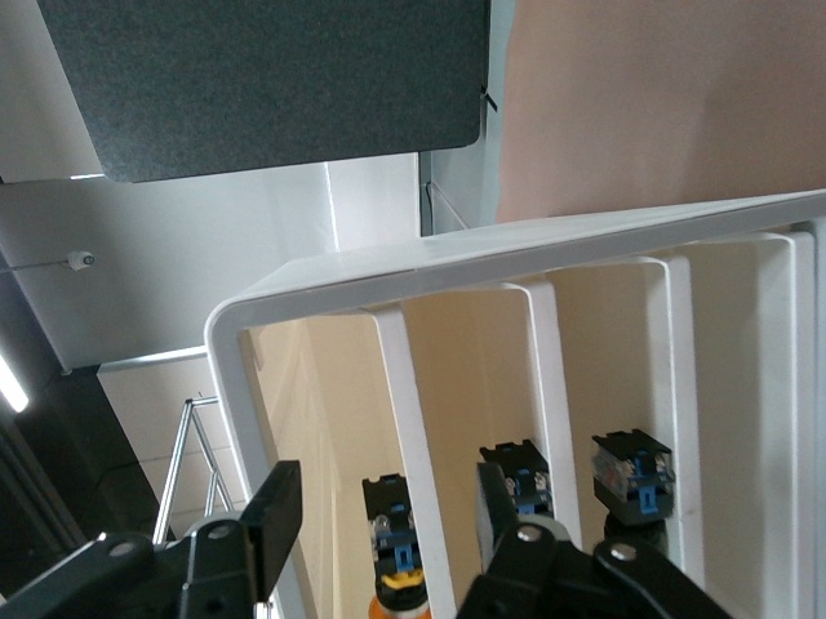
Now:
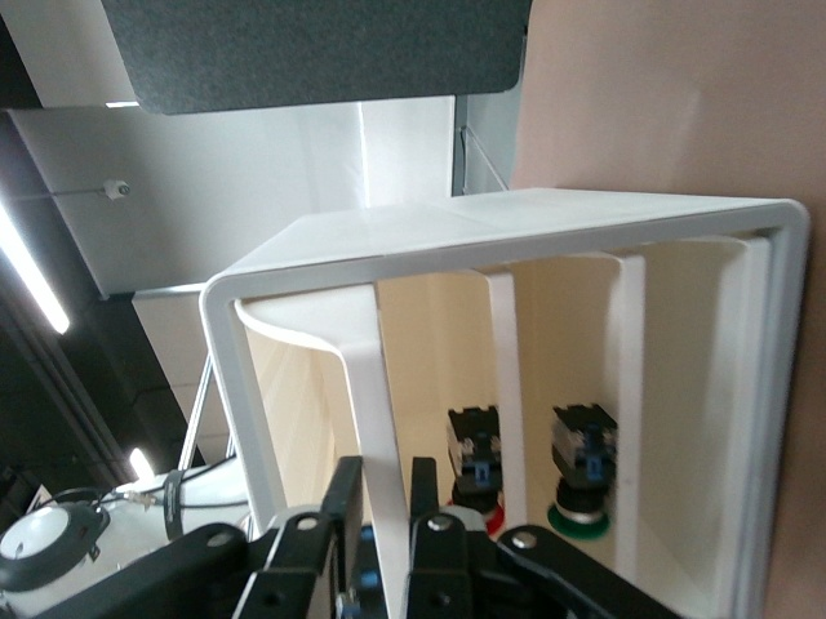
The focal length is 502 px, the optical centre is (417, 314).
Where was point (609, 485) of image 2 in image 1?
[665, 519]
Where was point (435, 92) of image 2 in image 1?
[400, 149]
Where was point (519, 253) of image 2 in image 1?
[561, 259]
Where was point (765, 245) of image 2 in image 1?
[809, 239]
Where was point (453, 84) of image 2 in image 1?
[417, 141]
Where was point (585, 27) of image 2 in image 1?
[566, 59]
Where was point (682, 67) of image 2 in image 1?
[679, 81]
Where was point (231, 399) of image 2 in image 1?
[243, 447]
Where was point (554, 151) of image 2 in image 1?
[542, 182]
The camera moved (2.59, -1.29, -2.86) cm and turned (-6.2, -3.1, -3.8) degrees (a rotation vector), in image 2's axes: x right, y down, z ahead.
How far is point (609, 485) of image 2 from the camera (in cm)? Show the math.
Match in image 1: (665, 519)
Lens distortion: small
Corrected for the turn = (665, 519) rotated by (6.2, 3.1, 3.8) degrees = (677, 479)
Shift in x = 677 - 609 = 68 px
Pixels from centre = 677 - 417 = 260 px
Depth = (focal length * move right - pixels from centre * move ahead) / shift = (502 * 2.59 - 260 * (-2.86)) / 68 = (1300.18 - (-743.6)) / 68 = 2043.78 / 68 = 30.1 cm
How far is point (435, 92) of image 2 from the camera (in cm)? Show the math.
Match in image 1: (400, 149)
Lens distortion: small
Corrected for the turn = (400, 149) rotated by (6.2, 3.1, 3.8) degrees = (440, 86)
Shift in y = 86 - 92 = -6 px, too small to triangulate
Estimated depth: about 265.3 cm
